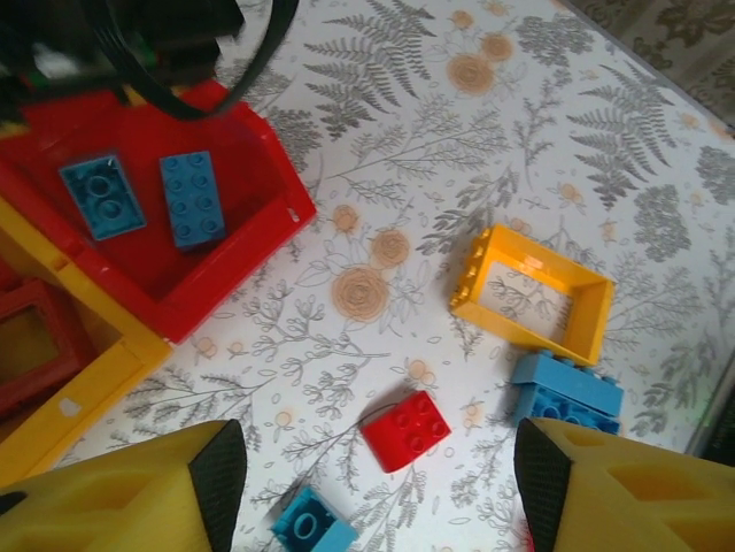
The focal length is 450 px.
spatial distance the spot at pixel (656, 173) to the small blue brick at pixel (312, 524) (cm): 38.8
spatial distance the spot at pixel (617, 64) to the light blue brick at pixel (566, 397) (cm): 31.6
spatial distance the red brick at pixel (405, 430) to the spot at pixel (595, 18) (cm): 48.2
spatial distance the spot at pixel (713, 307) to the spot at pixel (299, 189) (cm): 34.2
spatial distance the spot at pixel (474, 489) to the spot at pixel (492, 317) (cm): 11.3
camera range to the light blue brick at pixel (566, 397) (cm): 29.2
